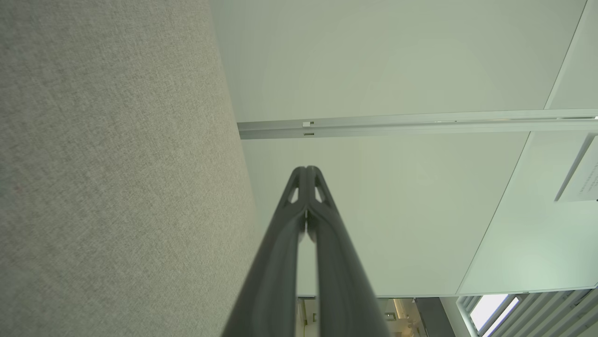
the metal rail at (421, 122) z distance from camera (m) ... 0.691
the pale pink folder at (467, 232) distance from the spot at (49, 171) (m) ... Not in view.
